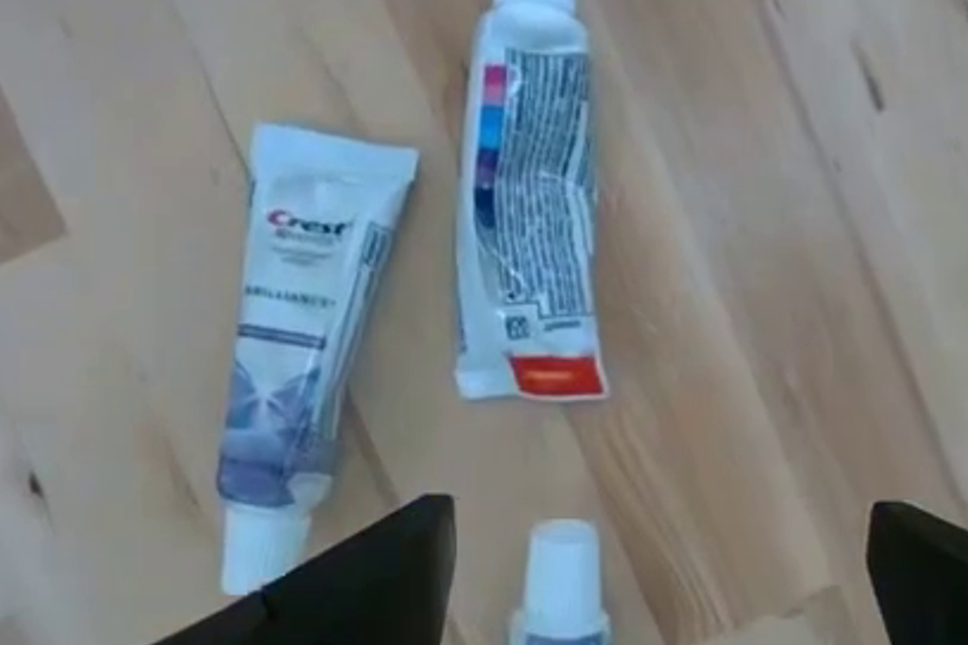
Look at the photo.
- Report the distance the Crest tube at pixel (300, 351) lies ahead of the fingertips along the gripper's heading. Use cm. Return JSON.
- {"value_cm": 6}
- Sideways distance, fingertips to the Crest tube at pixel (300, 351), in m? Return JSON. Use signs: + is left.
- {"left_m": 0.07}
